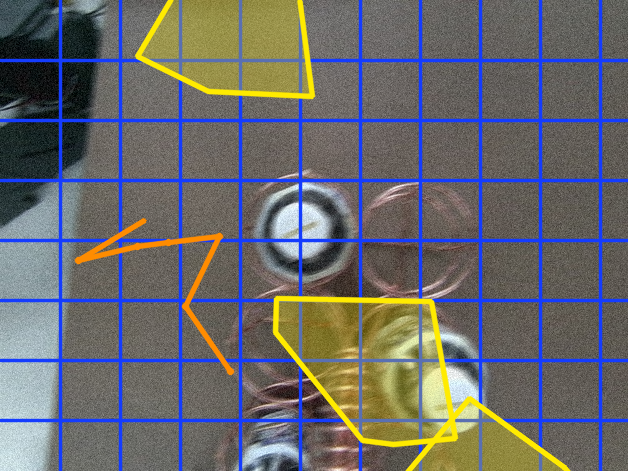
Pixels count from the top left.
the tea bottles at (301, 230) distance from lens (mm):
237
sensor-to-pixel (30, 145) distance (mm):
471
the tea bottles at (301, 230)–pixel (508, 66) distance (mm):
331
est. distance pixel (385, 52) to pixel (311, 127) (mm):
104
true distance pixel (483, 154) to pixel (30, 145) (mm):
459
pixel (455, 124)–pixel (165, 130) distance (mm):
295
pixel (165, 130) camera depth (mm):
474
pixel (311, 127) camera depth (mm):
462
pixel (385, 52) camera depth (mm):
458
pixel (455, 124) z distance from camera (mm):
449
